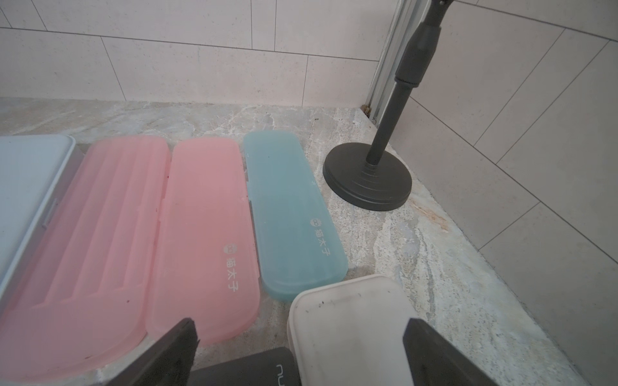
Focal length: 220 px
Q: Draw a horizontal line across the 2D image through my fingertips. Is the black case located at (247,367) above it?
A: No.
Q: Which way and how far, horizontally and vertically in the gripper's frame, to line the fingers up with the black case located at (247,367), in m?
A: 0.032 m left / 0.050 m down.
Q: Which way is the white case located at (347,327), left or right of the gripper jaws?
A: Right.
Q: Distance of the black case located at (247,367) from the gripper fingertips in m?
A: 0.060 m.
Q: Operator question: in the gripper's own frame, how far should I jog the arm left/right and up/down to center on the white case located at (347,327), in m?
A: 0.032 m right / 0.057 m down.
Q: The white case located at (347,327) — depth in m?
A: 0.156 m.
